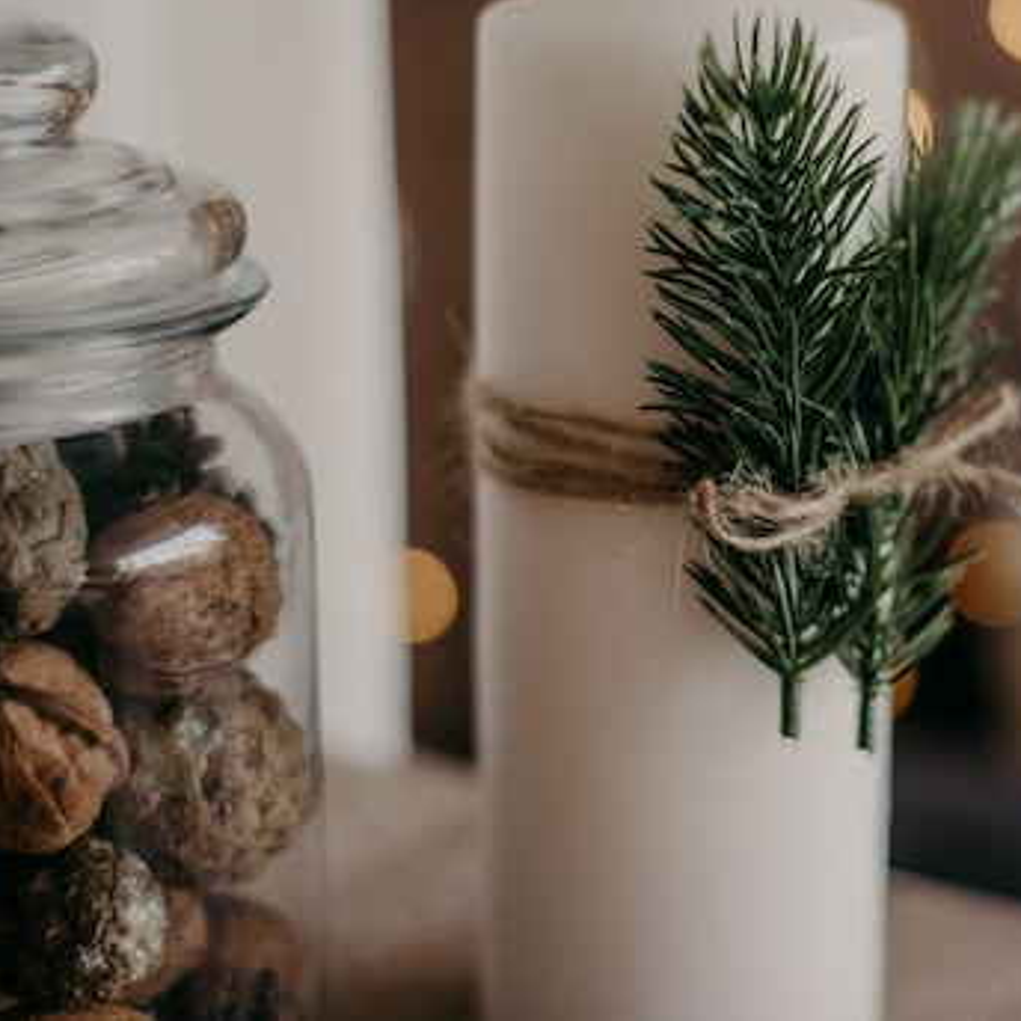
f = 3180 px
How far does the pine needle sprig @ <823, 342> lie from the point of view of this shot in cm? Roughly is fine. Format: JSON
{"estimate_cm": 55}

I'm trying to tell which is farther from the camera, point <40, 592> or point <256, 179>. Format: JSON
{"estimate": "point <256, 179>"}

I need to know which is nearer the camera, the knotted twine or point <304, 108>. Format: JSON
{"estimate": "knotted twine"}

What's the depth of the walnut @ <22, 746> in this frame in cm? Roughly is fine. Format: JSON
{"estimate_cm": 50}

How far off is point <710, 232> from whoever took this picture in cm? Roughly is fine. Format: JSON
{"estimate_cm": 54}

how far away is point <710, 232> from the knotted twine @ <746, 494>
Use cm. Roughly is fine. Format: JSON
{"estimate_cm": 4}

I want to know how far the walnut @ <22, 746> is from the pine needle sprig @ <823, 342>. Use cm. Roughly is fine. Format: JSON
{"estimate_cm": 15}

